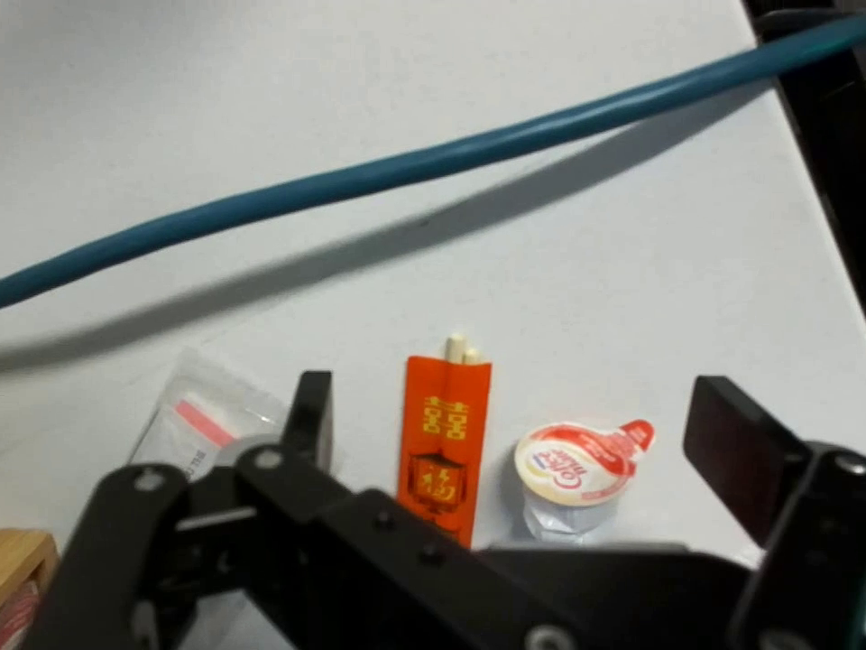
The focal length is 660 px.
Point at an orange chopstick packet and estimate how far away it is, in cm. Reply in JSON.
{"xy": [443, 442], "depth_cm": 22.3}
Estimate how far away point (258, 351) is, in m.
0.225
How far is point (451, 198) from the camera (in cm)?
19.9
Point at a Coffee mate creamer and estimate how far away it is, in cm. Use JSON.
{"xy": [575, 479], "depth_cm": 19.8}
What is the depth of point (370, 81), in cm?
19.1
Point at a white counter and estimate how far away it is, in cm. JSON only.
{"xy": [614, 298], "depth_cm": 20.2}
